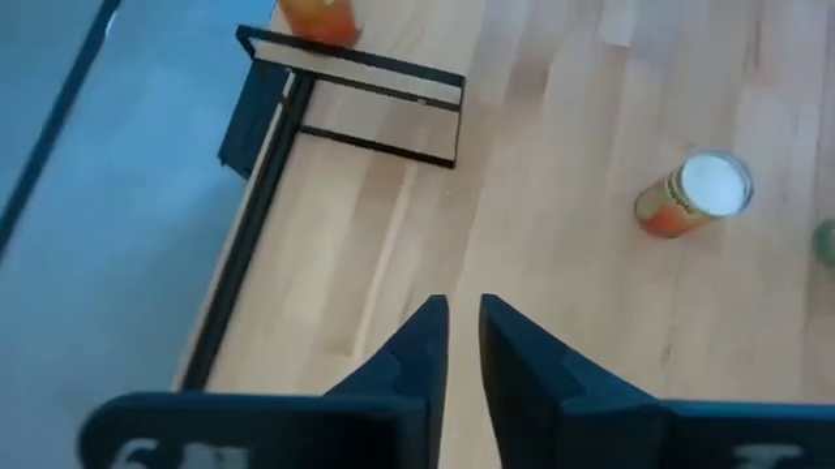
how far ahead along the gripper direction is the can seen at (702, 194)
0.292m along the approach axis.

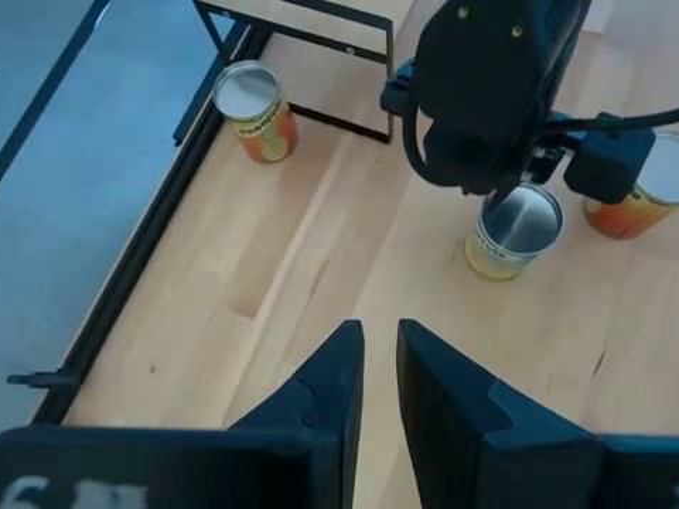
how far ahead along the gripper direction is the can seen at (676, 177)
0.287m along the approach axis.

